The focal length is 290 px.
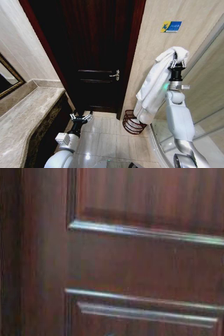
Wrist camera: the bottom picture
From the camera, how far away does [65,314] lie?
0.816m

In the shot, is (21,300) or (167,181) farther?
(21,300)

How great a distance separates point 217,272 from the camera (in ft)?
2.342

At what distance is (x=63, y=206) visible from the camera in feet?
2.555

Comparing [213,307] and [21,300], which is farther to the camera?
[21,300]

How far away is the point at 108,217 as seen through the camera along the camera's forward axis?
0.763m

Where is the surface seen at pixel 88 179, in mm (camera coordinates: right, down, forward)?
(-56, -141, 762)

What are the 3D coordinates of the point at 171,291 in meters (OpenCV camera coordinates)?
(0.159, 0.080, 0.746)

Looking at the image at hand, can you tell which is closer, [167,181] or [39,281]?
[167,181]

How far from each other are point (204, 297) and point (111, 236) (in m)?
0.275

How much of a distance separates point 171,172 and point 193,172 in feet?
0.191

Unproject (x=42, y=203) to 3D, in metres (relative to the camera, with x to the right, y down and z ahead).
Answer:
(-0.172, -0.096, 0.788)

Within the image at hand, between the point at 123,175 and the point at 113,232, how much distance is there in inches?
4.51

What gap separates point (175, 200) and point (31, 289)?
1.405 feet

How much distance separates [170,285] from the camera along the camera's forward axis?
745mm

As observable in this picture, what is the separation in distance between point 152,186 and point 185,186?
0.086 m

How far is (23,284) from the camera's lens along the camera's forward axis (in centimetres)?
82.2

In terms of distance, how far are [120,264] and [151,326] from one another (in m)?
0.153

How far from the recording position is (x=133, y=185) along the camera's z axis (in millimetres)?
739

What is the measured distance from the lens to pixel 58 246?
79.5 centimetres

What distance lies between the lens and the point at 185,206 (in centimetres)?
71.6
